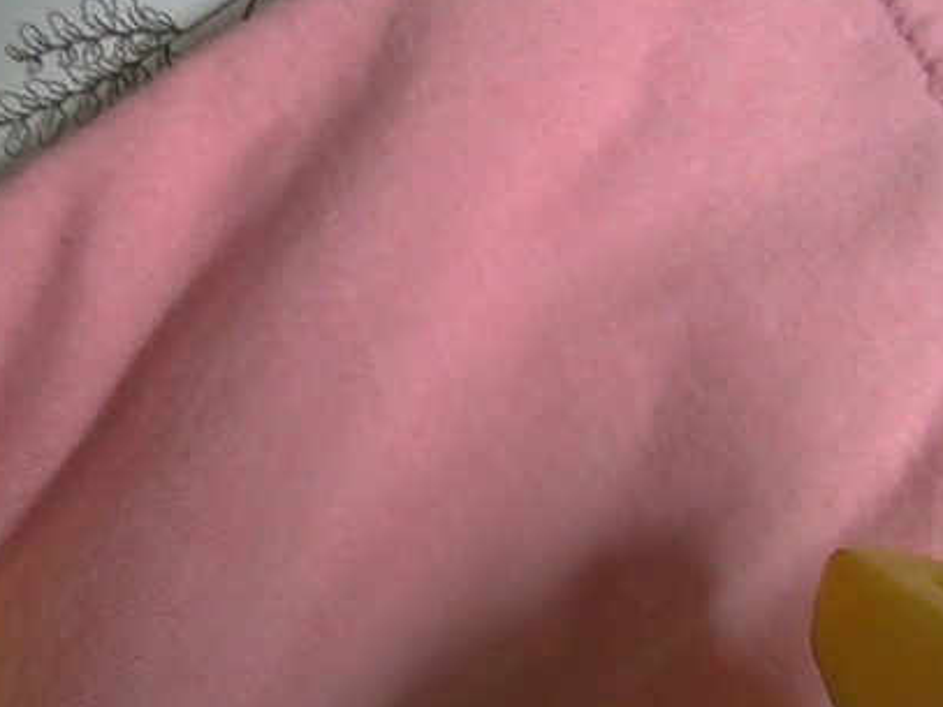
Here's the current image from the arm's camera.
- Would the pink cloth at (388,434) remain out ahead of the end effector after it moves 2.4 centimetres forward?
[A] Yes [B] No
- [B]
- Check the wrist cam and decide if the hand goes up or down to aim at the pink cloth at (388,434).
[A] up [B] down
- [A]
